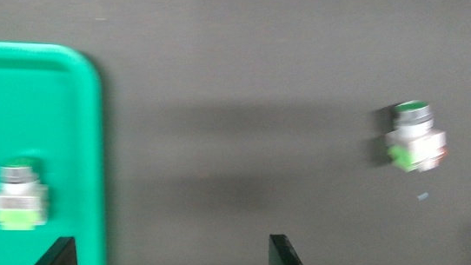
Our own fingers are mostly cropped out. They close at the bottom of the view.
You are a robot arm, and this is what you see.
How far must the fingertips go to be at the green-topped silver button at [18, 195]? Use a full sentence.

The distance from the fingertips to the green-topped silver button at [18, 195] is 20.2 cm.

